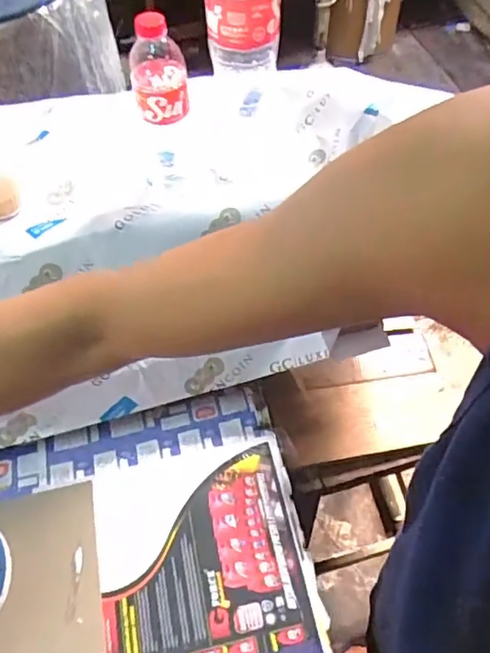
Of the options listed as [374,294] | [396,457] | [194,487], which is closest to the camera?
[374,294]

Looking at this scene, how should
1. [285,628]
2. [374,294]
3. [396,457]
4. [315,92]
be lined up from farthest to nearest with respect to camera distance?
[396,457], [315,92], [285,628], [374,294]

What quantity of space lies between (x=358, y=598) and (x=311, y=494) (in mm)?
665

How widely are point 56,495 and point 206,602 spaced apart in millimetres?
241

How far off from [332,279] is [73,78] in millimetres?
1388

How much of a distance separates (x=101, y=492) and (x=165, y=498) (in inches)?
3.32

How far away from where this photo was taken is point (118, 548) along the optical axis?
69.2 cm

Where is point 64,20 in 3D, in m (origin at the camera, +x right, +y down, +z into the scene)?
(-0.412, -0.698, 1.273)

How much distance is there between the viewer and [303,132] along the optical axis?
0.787m

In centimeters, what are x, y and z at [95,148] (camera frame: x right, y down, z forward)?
(-23.5, -28.1, 87.6)

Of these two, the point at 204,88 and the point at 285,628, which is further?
the point at 204,88

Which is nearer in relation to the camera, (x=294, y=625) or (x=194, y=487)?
(x=294, y=625)

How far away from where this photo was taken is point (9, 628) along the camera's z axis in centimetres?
64.3

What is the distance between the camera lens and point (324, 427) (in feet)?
3.036

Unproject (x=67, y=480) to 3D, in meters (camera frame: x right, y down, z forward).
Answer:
(-0.238, 0.206, 0.744)

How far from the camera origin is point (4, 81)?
1323 mm

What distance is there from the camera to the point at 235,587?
0.663 metres

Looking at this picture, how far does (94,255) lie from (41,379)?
35.5 centimetres

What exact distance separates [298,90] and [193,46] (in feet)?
6.639

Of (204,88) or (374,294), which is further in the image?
(204,88)

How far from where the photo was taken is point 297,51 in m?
2.504

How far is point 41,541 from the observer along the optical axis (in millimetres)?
699

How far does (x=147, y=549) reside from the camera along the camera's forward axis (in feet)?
2.255
